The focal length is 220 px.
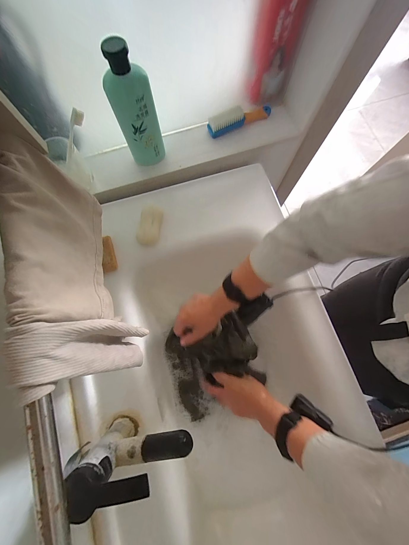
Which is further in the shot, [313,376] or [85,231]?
[313,376]

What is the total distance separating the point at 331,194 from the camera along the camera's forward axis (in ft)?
0.850

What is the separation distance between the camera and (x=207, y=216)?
1.621 ft

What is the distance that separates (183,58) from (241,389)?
0.741m

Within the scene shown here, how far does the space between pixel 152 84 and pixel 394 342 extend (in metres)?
0.829

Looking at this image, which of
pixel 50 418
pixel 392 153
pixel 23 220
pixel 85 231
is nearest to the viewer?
pixel 50 418

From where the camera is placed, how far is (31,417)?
166 millimetres

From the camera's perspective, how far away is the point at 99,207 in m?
0.355

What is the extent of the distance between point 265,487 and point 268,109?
834mm

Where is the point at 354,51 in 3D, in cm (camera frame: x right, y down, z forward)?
(24.7, -36.5, 35.9)

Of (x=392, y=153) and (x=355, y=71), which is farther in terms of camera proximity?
(x=392, y=153)

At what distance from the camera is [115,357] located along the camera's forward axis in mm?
263

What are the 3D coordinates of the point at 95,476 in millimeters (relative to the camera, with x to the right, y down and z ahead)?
(-118, 222, 237)

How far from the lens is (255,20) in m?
0.388

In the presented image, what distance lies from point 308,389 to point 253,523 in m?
0.271

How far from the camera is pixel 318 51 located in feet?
1.482

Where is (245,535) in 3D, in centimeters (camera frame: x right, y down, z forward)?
(7.6, 49.4, 41.0)

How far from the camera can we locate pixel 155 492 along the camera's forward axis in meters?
0.412

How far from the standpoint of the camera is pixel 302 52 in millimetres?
447

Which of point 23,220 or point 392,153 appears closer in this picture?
point 23,220

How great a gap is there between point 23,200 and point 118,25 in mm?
552

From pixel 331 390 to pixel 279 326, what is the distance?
154 millimetres

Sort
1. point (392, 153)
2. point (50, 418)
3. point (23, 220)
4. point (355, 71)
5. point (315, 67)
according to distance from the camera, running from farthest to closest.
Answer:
point (392, 153)
point (315, 67)
point (355, 71)
point (23, 220)
point (50, 418)
